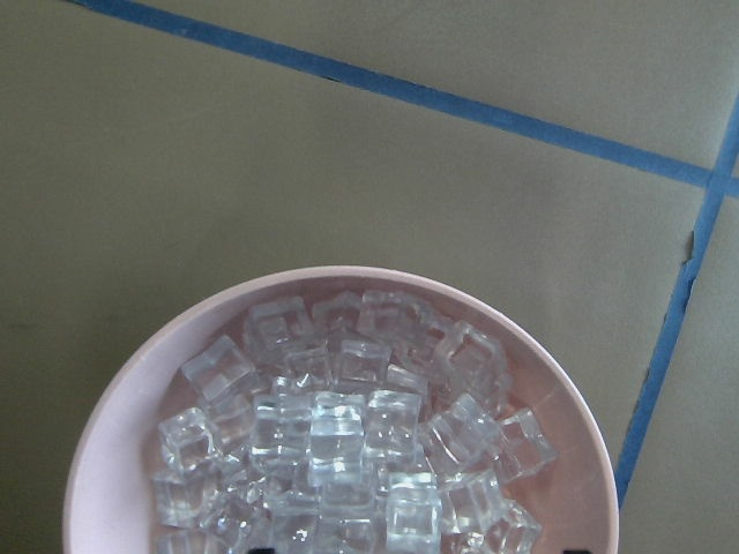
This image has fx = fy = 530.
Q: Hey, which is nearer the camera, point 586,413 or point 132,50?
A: Point 586,413
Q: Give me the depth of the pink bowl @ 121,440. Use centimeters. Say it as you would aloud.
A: Twenty-one centimetres
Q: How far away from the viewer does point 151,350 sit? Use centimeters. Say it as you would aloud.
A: Nineteen centimetres
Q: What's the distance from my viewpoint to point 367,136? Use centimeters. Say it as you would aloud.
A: Twenty-eight centimetres
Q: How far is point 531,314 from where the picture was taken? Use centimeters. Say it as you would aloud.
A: Twenty-nine centimetres
